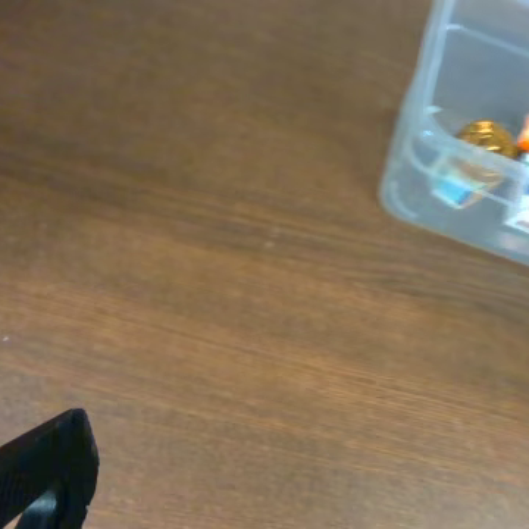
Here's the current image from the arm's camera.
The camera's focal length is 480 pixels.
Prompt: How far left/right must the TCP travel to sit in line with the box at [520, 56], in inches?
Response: right: 5.1 in

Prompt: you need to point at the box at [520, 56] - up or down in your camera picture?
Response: up

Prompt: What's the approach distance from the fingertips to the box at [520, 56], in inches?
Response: about 11.1 in

